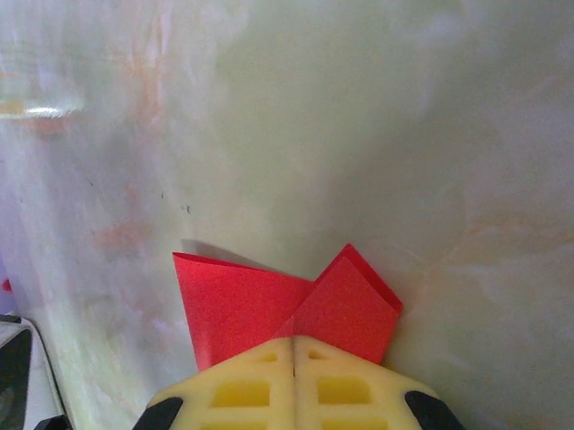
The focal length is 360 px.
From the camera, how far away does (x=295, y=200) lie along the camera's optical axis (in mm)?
84

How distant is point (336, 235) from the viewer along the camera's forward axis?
7.8 centimetres

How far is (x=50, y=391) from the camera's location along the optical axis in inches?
16.99

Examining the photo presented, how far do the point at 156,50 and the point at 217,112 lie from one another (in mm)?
35

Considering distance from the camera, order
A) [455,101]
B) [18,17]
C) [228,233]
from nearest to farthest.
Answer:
1. [455,101]
2. [228,233]
3. [18,17]

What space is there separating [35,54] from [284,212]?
0.641 ft

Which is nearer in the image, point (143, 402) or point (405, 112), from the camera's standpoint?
point (405, 112)

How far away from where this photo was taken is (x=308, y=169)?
0.258 feet

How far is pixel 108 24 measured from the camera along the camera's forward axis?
0.421ft

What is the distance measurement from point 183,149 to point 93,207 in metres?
0.10

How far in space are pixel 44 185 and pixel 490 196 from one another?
28.2cm

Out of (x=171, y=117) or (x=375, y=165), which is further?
(x=171, y=117)

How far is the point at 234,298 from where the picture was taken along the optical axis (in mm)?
110

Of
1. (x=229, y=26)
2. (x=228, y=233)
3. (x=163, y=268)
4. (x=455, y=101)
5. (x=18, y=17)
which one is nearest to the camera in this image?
(x=455, y=101)

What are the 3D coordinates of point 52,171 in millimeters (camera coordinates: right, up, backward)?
(-149, 27, -226)

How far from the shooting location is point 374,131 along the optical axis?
0.216 feet

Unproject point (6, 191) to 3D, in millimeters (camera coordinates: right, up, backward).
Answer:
(-293, 25, -372)

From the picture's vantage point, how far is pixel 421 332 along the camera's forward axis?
2.71 inches

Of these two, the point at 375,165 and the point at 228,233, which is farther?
the point at 228,233

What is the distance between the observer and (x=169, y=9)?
101mm

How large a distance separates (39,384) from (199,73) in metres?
0.49

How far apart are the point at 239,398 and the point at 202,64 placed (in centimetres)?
8.2

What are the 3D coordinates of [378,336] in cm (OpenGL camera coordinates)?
(1.9, -2.5, -7.5)
